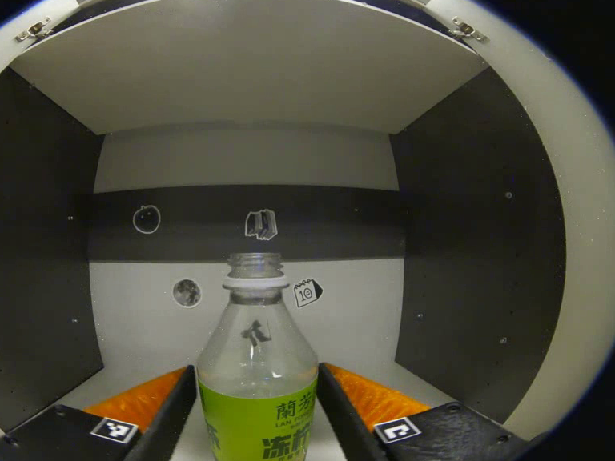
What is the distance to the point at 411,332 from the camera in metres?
0.334

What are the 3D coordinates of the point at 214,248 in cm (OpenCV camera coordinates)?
(-11.7, 2.5, 31.0)

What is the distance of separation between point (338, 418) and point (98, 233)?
36.4 centimetres

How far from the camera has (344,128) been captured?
0.372 meters

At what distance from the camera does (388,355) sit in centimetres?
36.0

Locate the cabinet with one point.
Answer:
(11, 228)

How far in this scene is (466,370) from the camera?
0.207 meters

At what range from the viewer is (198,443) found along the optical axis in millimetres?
146

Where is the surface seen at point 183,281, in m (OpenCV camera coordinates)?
(-0.156, 0.072, 0.295)

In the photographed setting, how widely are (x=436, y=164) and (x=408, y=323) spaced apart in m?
0.255

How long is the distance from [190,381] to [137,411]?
4.8 cm

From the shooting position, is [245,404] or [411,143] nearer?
[245,404]

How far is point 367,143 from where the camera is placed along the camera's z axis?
1.255 feet

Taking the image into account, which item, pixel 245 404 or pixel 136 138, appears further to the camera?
pixel 136 138

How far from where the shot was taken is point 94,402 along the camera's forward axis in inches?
6.23

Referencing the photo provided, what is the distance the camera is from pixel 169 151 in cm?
30.6

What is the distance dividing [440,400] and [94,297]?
0.487 metres

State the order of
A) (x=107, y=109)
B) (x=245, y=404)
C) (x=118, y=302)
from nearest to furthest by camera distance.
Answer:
(x=245, y=404) → (x=107, y=109) → (x=118, y=302)
